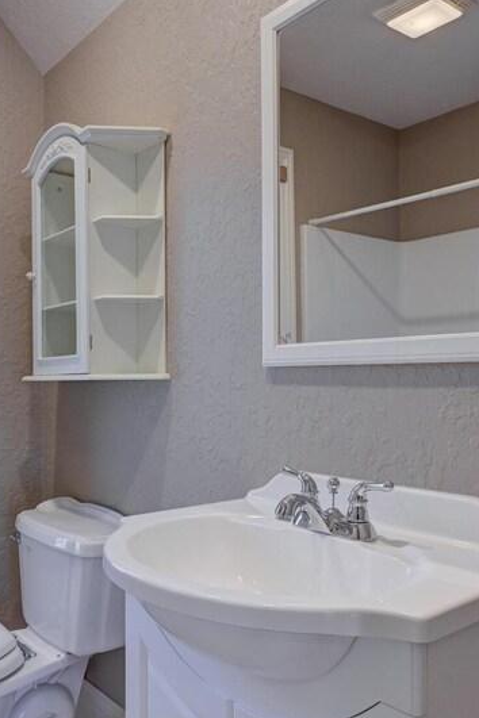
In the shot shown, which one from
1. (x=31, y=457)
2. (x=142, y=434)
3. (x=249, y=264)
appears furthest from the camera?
(x=31, y=457)

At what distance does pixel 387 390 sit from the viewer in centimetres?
121

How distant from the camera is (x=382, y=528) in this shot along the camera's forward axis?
1166mm

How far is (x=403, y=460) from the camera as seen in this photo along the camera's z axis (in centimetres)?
118

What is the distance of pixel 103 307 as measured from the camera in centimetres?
183

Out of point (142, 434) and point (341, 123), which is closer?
point (341, 123)

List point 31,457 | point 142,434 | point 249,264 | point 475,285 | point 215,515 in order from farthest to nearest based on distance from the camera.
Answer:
point 31,457
point 142,434
point 249,264
point 215,515
point 475,285

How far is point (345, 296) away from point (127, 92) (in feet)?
3.51

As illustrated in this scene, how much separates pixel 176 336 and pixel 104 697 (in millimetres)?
1157

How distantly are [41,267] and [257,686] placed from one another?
150 cm

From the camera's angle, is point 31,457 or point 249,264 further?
point 31,457

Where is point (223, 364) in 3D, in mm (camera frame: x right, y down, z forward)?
(-40, 16, 1580)

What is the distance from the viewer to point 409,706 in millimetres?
750

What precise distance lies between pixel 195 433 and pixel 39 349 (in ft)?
2.28

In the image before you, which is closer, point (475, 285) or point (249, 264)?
point (475, 285)

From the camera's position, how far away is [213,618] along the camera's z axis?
0.79 metres

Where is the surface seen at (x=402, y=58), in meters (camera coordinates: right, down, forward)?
(0.31, -0.57, 1.24)

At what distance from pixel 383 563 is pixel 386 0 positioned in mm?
1038

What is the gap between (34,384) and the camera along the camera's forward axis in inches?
92.2

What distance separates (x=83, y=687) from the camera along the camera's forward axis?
2.03 m

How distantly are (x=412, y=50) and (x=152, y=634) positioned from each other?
1172 mm

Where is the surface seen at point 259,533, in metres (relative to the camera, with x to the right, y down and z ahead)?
(0.04, 0.35, 1.25)

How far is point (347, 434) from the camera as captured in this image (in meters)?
1.28
